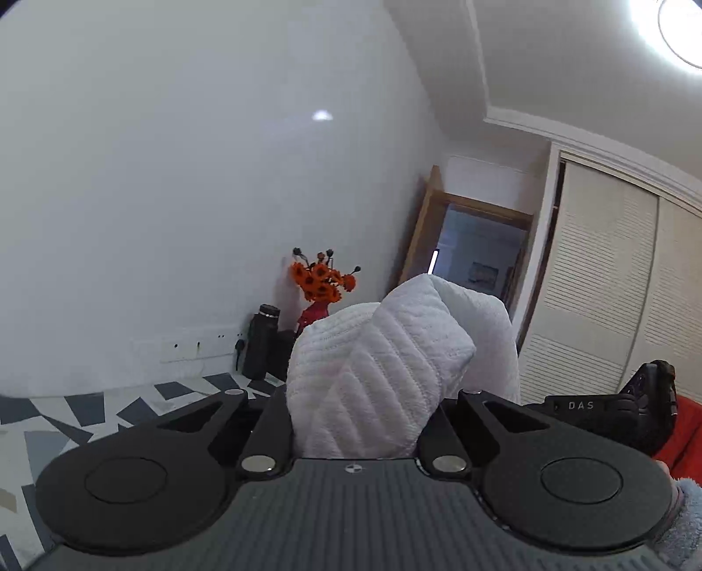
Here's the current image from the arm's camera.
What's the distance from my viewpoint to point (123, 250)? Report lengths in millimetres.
Looks like 603 millimetres.
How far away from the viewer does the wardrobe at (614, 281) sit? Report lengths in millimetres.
About 1579 millimetres from the camera.
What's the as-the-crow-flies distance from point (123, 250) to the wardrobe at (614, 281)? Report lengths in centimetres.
About 238.4 centimetres.
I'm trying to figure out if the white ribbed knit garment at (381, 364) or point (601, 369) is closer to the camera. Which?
The white ribbed knit garment at (381, 364) is nearer.
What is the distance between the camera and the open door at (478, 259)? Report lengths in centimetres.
Estimated at 293.2 centimetres.
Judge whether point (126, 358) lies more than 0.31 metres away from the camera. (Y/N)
Y
